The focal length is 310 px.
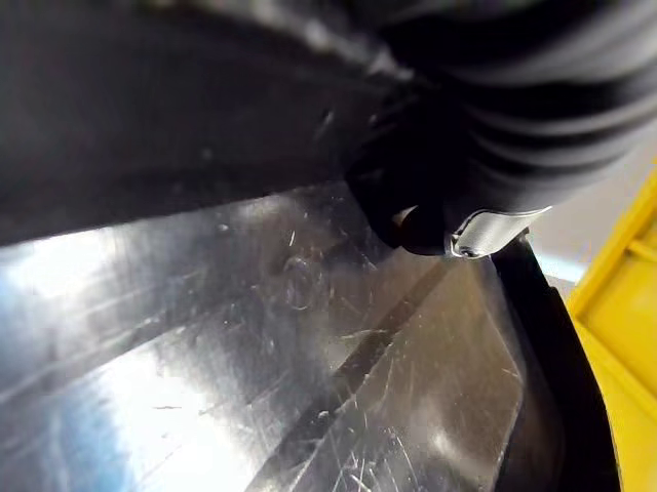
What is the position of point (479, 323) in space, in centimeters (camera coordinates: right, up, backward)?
(6.5, -3.0, -13.8)

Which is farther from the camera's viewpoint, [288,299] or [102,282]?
[288,299]

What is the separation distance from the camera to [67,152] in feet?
0.157

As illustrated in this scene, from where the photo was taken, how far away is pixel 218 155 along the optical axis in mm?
64

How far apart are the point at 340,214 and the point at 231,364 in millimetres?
53

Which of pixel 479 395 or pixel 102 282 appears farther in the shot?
pixel 479 395

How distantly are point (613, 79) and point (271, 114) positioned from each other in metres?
0.054

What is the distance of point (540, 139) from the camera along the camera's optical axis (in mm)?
52

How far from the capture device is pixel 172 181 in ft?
0.204

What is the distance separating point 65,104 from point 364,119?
55 mm

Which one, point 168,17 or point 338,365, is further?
point 338,365

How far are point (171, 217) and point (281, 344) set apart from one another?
36 millimetres

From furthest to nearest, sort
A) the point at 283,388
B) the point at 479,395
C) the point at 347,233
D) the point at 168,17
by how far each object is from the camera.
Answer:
the point at 479,395 > the point at 347,233 > the point at 283,388 > the point at 168,17

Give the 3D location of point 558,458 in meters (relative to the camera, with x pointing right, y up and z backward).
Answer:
(0.103, -0.093, -0.141)

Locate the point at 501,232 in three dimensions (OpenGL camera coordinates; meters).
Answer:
(0.042, 0.006, -0.078)

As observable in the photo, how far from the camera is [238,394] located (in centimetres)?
6.2

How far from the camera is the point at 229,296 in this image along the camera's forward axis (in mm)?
66

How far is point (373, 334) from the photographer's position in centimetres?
9.4

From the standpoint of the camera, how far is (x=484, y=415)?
0.393ft

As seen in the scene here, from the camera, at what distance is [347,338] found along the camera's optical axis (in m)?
0.087

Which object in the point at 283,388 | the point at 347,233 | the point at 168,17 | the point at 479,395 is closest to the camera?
the point at 168,17

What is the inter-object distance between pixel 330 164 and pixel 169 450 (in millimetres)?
72

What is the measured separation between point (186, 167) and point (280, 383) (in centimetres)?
5.0
